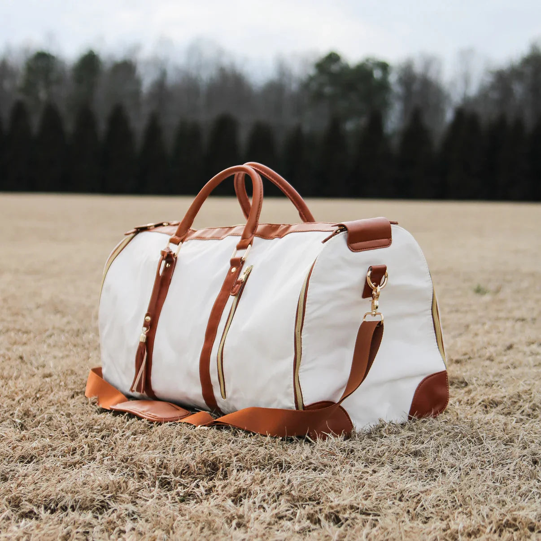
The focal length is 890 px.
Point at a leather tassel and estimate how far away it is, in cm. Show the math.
Position in the image: (141, 370)
Endpoints: (138, 392), (142, 342)
Size in the image = √((142 − 138)² + (392 − 342)²) = 50 px
Actual size ≈ 8.1 cm
Depth = focal length × actual size / size in the image = 890 × 8.1 / 50 = 144.2 cm
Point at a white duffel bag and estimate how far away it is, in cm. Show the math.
Position in the image: (269, 322)
Endpoints: (99, 314), (440, 330)
Size in the image = √((440 − 99)² + (330 − 314)²) = 341 px
Actual size ≈ 50.7 cm
Depth = focal length × actual size / size in the image = 890 × 50.7 / 341 = 132.3 cm
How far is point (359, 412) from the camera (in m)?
1.288
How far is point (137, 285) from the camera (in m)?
1.476
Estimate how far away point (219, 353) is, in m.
1.302
